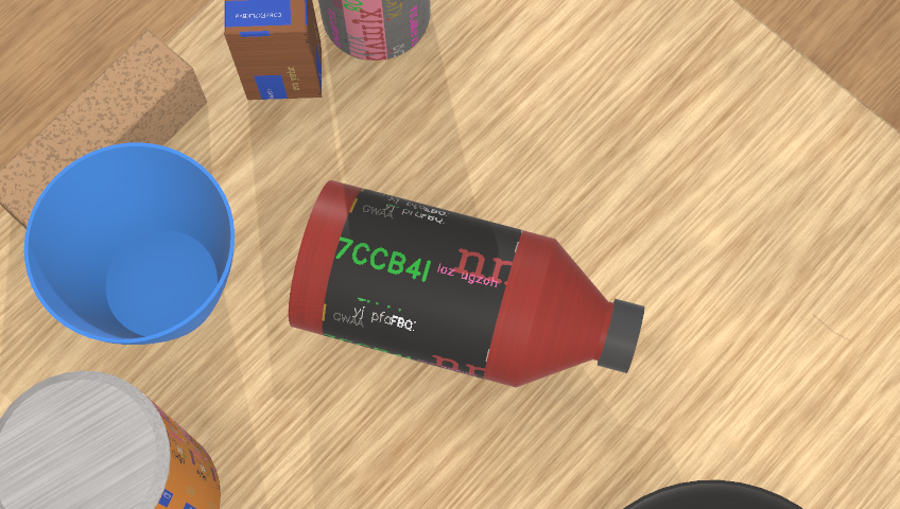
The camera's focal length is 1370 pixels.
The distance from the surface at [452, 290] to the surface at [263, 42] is 14 centimeters.
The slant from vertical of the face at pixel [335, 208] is 65 degrees.
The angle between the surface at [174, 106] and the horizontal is 90 degrees.
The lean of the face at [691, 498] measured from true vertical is 26 degrees.
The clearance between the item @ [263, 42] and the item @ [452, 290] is 6 centimeters.
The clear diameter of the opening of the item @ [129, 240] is 8 centimeters.
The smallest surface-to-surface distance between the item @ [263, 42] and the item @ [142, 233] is 5 centimeters.
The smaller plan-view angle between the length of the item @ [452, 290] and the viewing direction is 74 degrees.
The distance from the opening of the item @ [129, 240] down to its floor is 7 centimeters.
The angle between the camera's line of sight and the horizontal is 73 degrees.
